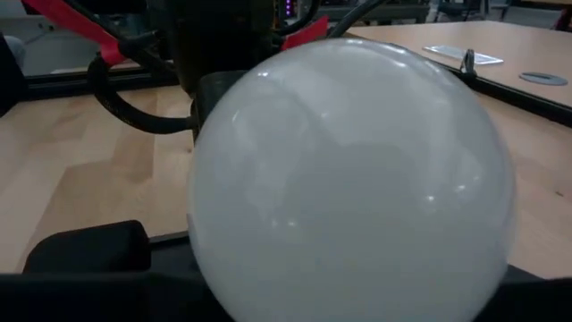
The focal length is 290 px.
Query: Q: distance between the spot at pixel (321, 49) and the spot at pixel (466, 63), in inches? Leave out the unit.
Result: 23.4
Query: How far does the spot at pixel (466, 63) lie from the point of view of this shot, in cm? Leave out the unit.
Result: 53.1
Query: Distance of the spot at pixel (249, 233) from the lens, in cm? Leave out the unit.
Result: 5.0
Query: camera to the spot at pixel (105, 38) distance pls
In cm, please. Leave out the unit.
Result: 14.8
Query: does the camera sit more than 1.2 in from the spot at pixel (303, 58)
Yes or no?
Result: yes
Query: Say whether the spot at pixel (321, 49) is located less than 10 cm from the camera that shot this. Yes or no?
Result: yes
